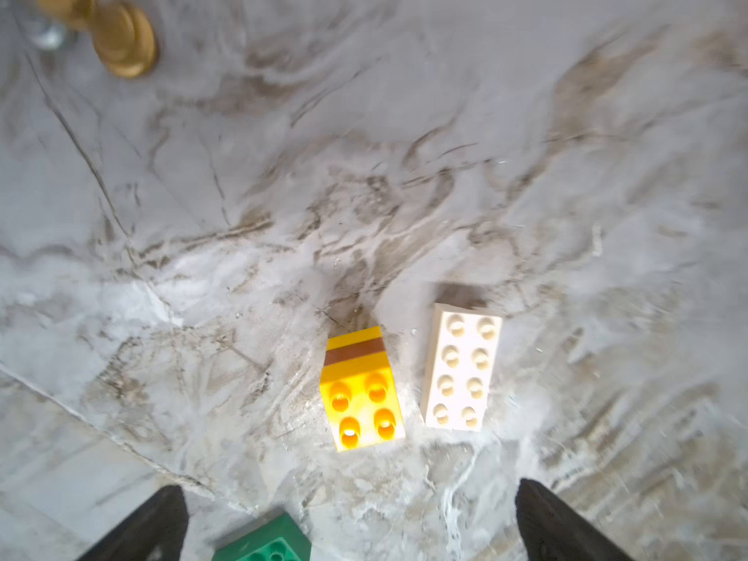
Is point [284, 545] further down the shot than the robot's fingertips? Yes
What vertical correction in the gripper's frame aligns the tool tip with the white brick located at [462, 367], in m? Down: 0.020 meters
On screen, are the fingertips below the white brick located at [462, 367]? Yes
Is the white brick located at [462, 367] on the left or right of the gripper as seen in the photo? Right
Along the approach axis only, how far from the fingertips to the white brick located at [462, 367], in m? 0.087 meters
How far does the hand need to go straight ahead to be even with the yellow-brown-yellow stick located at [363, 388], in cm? 5.3 centimeters
